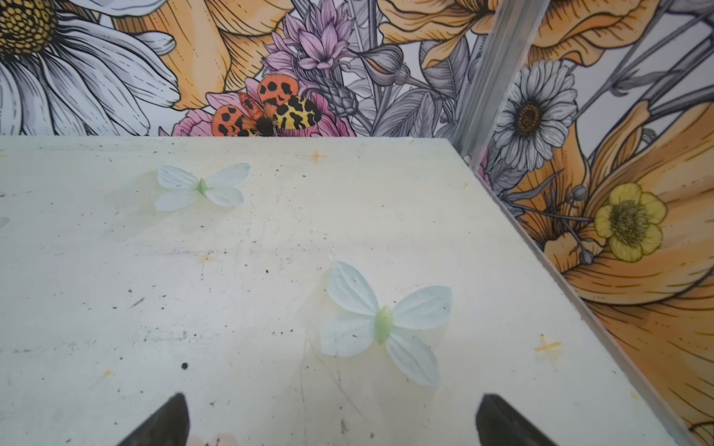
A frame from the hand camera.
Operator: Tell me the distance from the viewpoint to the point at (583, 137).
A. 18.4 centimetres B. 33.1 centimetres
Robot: B
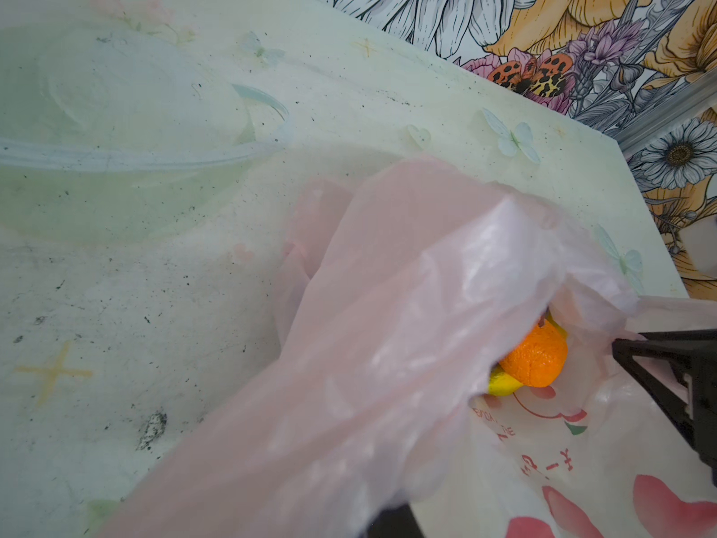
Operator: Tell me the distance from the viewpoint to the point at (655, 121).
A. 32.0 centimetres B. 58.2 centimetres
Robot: B
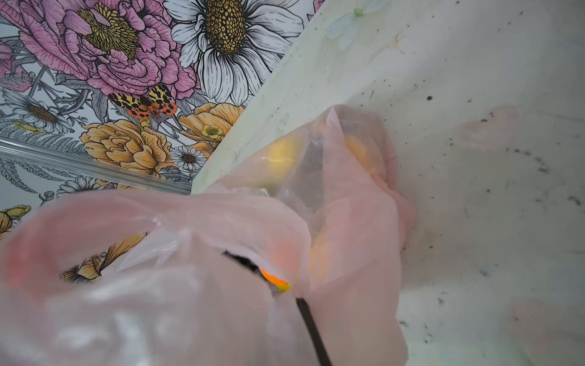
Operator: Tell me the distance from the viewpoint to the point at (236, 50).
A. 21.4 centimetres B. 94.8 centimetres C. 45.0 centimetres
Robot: C
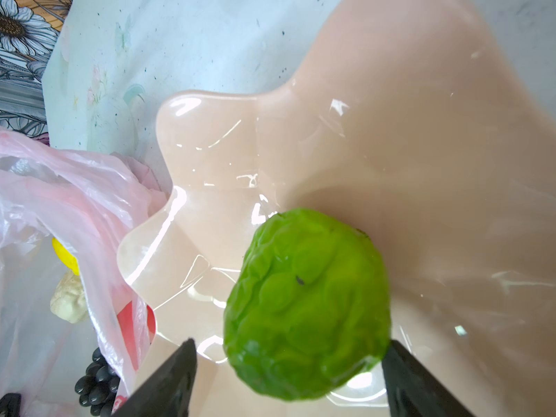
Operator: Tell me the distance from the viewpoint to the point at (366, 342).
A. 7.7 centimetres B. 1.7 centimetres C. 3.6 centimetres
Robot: A
